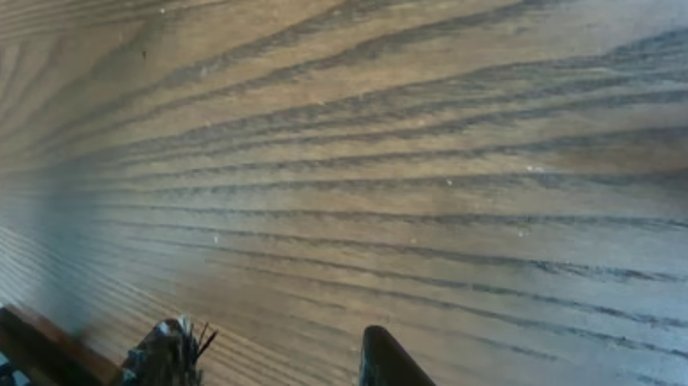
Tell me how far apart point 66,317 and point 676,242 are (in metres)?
0.347

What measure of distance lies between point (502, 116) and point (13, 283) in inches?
16.44

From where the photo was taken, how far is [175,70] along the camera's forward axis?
192 mm

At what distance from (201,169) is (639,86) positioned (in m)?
0.141

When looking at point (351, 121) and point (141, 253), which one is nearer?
point (351, 121)

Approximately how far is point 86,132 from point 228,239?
0.101 meters

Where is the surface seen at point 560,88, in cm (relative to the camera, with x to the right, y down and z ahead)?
(4.1, -2.0, 11.4)

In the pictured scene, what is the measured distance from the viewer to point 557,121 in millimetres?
116

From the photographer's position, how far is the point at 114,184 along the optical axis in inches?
9.86

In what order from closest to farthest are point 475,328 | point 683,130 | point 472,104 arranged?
point 683,130 → point 472,104 → point 475,328

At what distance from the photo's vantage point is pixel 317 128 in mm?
158

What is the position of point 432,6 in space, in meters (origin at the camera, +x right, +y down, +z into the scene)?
(0.019, -0.040, 0.124)

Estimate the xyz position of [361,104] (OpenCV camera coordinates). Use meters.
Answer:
(0.004, -0.023, 0.146)

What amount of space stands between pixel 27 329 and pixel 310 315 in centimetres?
33.1

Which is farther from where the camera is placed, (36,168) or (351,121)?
(36,168)

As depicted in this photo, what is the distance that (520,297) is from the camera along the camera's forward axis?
136mm

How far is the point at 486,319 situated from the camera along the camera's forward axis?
0.474ft

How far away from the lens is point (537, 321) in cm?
13.5

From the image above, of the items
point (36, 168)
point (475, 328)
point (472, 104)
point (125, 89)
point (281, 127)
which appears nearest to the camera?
point (472, 104)

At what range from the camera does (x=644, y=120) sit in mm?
106

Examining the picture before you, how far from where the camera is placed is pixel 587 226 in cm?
12.0

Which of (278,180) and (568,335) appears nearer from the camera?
(568,335)

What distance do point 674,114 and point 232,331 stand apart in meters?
0.171
